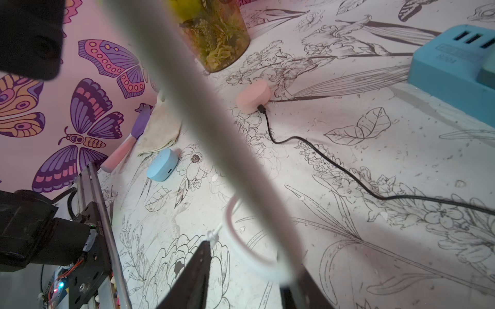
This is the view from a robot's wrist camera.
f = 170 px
Suppose the gripper grabbed at its current spot and missed the blue power strip; from the camera's view, was the blue power strip to the left or right of the miss?
Right
Someone sees this photo directly on a screen. Which half, right or left, should they look at to find the blue power strip?
Right
